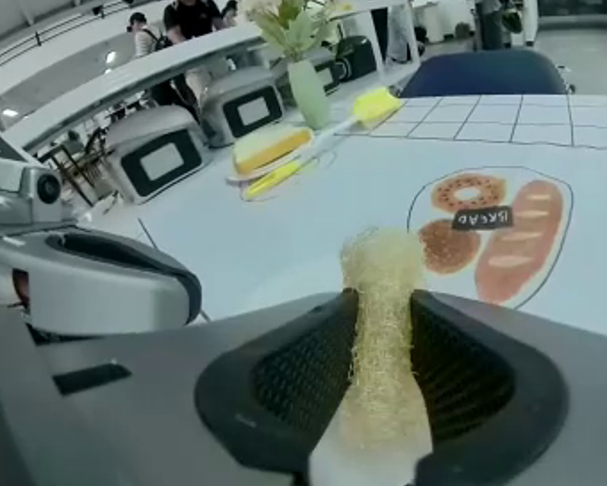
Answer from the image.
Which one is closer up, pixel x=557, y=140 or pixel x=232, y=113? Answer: Pixel x=557, y=140.
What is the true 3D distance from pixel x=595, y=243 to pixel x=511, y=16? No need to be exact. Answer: 314 centimeters.
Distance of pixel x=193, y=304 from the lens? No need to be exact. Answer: 14 centimeters.
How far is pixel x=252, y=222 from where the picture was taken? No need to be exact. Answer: 31 centimeters.
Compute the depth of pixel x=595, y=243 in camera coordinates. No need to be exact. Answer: 11 centimeters.
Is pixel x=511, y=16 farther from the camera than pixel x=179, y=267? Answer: Yes.
